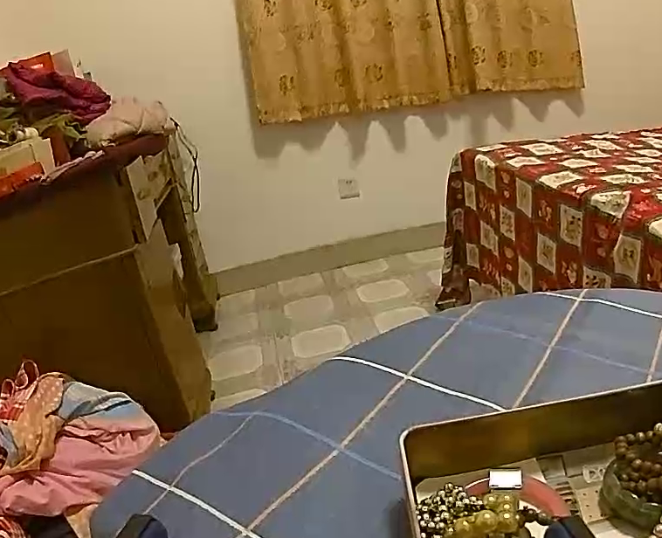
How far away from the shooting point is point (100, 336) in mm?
1137

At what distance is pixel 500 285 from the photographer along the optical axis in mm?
1384

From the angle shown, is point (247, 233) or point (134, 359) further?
point (247, 233)

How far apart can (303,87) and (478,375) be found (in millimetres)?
1930

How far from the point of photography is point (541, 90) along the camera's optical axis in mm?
2289

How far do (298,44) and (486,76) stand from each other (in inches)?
31.06

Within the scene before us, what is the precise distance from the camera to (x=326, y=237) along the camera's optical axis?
2.424 metres

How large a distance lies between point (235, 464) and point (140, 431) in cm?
84.1

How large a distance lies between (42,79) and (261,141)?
105.9 cm

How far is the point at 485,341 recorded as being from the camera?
1.448 ft

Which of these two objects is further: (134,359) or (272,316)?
(272,316)

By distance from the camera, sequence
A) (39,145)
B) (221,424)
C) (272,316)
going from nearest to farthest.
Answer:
(221,424), (39,145), (272,316)

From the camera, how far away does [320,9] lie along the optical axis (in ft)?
6.662

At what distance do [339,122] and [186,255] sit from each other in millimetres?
862

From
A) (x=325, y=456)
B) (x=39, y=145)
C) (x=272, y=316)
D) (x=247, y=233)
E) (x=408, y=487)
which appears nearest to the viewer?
(x=408, y=487)

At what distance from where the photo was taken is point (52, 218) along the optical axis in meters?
1.035

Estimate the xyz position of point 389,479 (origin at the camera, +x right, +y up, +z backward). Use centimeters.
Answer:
(3.7, -12.9, -31.4)

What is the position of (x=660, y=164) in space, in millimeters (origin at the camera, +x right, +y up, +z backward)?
(744, 275, -1057)

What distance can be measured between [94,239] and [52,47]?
4.566ft

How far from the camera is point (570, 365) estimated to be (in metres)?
0.393

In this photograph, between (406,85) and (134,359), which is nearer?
(134,359)

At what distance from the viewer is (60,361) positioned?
1136 mm

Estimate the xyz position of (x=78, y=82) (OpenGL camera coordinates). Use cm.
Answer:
(-72.7, 57.3, -138.4)
